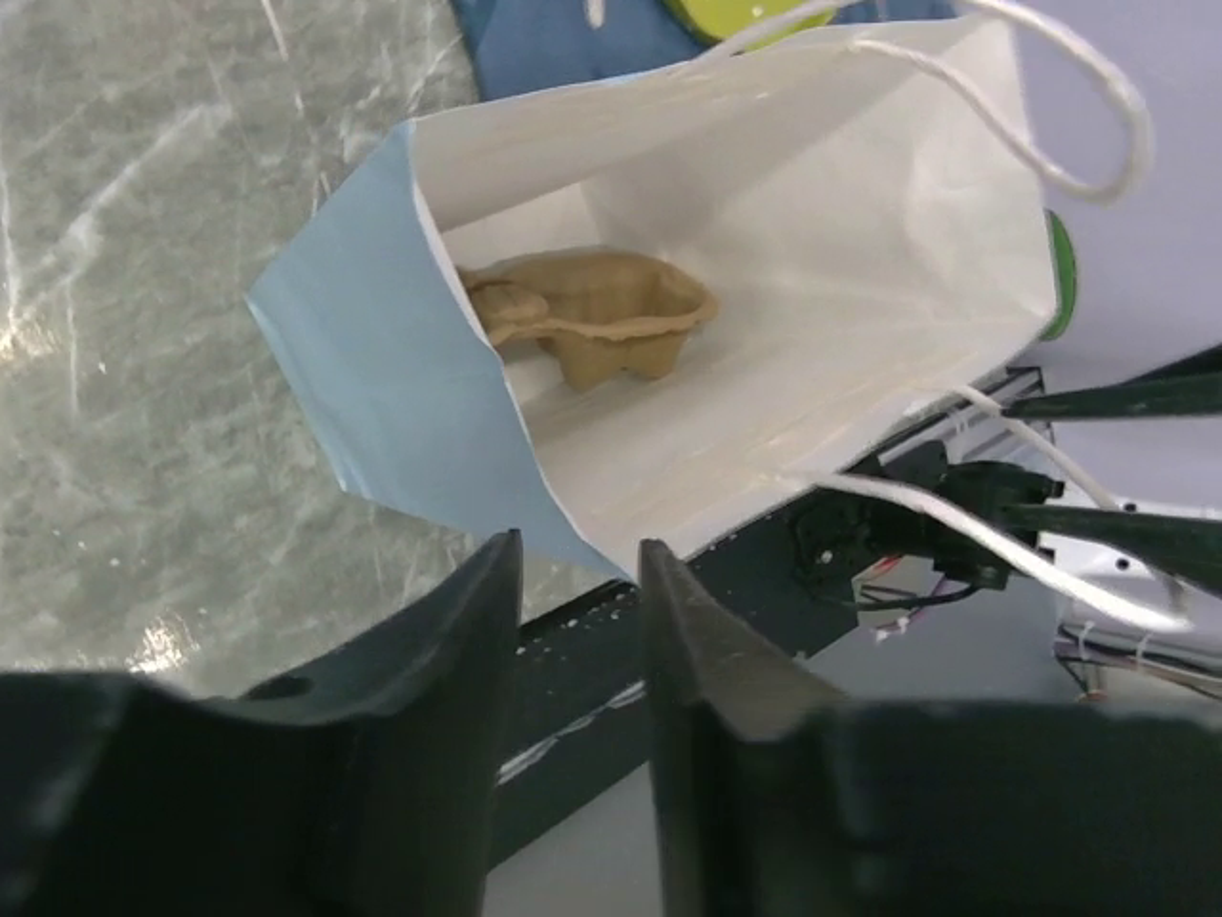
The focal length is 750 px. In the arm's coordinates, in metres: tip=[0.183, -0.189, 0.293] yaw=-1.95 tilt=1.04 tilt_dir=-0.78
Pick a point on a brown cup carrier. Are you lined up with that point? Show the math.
Brown cup carrier: pixel (554, 295)
Where the gripper would land if it went straight down: (296, 512)
Gap right in the image: about 0.117 m
Gap up in the image: about 0.118 m
Image right, in the arm's axes = (cos(yaw), sin(yaw)) = (cos(-1.95), sin(-1.95)) = (-0.370, -0.929)
Image up, in the arm's axes = (-sin(yaw), cos(yaw)) = (0.929, -0.370)
Move = gap right * image right + gap up * image up = 0.117 * (-0.370, -0.929) + 0.118 * (0.929, -0.370) = (0.066, -0.152) m
New position = tip + move = (0.183, -0.189) + (0.066, -0.152) = (0.249, -0.341) m
Distance to move = sqrt(0.066^2 + (-0.152)^2) = 0.166 m
Lined up (within 0.02 m)? 0.166 >= 0.02, so no
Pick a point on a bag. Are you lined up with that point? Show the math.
Bag: pixel (854, 214)
Where the gripper would land if it went straight down: (296, 512)
Gap right in the image: about 0.176 m
Gap up in the image: about 0.129 m
Image right, in the arm's axes = (cos(yaw), sin(yaw)) = (cos(-1.95), sin(-1.95)) = (-0.370, -0.929)
Image up, in the arm's axes = (-sin(yaw), cos(yaw)) = (0.929, -0.370)
Move = gap right * image right + gap up * image up = 0.176 * (-0.370, -0.929) + 0.129 * (0.929, -0.370) = (0.055, -0.211) m
New position = tip + move = (0.183, -0.189) + (0.055, -0.211) = (0.238, -0.400) m
Distance to move = sqrt(0.055^2 + (-0.211)^2) = 0.218 m
Lined up (within 0.02 m)? 0.218 >= 0.02, so no
